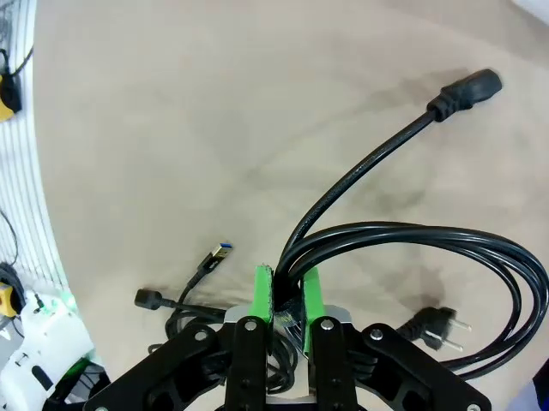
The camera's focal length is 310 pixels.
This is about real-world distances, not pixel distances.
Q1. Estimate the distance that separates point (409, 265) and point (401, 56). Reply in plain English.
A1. Point (401, 56) lies at a distance from point (409, 265) of about 5.9 inches.

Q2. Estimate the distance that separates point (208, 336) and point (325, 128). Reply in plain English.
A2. Point (325, 128) lies at a distance from point (208, 336) of about 5.7 inches.

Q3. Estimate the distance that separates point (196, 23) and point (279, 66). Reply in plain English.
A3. Point (279, 66) lies at a distance from point (196, 23) of about 2.6 inches.

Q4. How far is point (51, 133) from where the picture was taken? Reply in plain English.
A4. Judging by eye, point (51, 133) is 9.1 inches from the camera.

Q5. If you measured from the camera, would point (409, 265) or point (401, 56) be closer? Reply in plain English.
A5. Out of point (409, 265) and point (401, 56), closest to the camera is point (401, 56).

